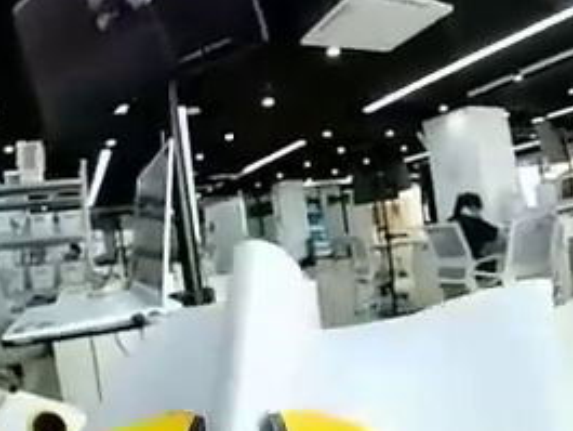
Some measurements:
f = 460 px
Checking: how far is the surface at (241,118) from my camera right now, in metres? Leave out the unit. 5.23
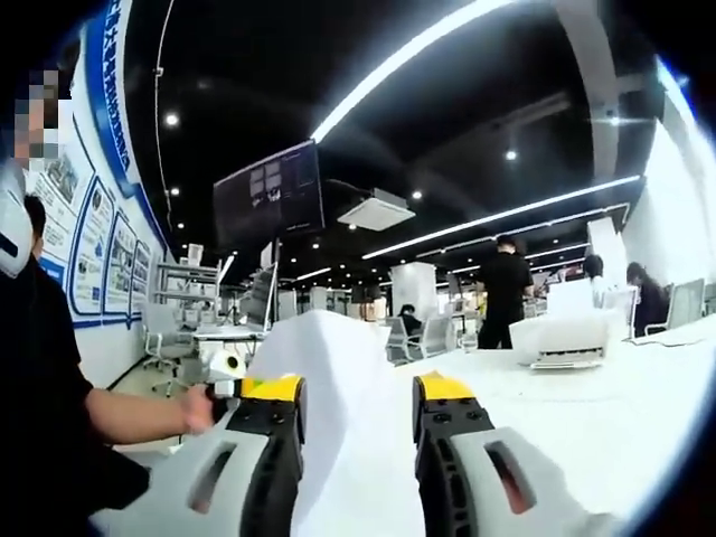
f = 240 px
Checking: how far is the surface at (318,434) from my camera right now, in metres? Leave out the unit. 0.18
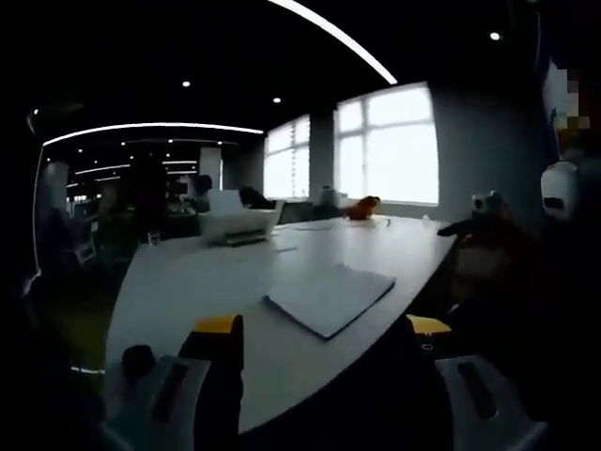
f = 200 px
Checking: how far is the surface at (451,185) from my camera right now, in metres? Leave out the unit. 1.99
